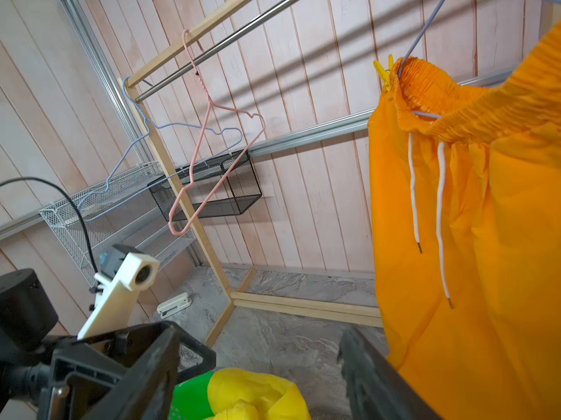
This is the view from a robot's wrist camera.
1. With pixel x growing to the right, is the gripper's x-coordinate larger or smaller than the yellow clothespin located at (382, 72)'s in the camera image?
Smaller.
2. Which way should the white drawstring located at (440, 147) be pushed to move it toward the nearest side edge of the photo, left or right?
Right.
